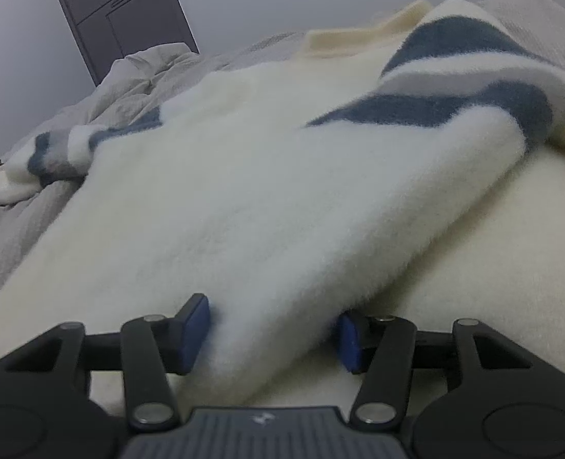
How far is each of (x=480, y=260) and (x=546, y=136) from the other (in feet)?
0.290

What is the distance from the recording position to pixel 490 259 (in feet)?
0.408

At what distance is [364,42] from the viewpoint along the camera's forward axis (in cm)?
38.9

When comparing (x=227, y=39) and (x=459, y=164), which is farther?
(x=227, y=39)

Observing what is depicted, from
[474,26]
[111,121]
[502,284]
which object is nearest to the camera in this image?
[502,284]

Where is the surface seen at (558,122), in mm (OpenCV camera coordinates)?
(145, -53, 155)

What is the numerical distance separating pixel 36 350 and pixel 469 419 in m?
0.089

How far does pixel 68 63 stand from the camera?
1736 millimetres

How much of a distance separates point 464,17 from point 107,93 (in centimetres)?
60.4

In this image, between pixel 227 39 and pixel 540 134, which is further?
pixel 227 39

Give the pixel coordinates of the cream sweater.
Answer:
(239,203)

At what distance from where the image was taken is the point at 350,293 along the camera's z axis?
12.8 centimetres

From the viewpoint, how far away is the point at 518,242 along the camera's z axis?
124 millimetres

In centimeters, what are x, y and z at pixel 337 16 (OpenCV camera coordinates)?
(18.1, -66.7, 106.0)

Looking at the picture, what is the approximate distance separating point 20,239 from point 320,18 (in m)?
1.135

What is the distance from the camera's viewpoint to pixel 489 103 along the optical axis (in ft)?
0.485

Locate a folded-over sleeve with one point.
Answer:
(311, 250)

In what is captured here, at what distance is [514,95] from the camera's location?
14.8cm

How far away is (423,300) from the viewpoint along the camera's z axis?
0.128 metres
